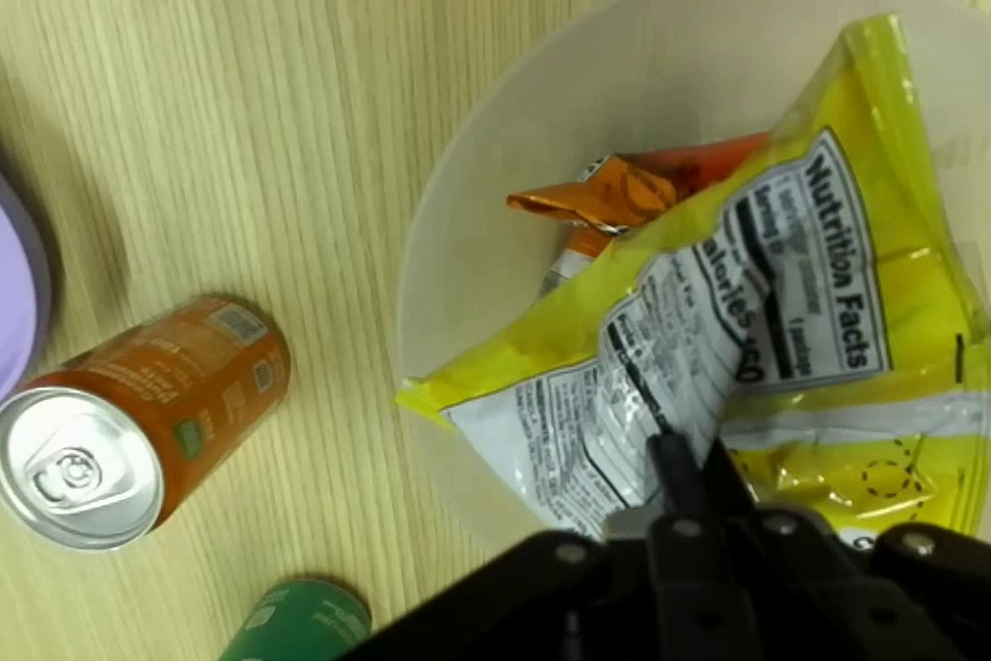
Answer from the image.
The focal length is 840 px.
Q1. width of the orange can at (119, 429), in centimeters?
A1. 5.4

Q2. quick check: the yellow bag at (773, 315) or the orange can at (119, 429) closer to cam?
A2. yellow bag

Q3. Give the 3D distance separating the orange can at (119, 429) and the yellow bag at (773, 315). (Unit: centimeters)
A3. 18.9

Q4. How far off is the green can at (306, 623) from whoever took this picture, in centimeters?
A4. 34.4

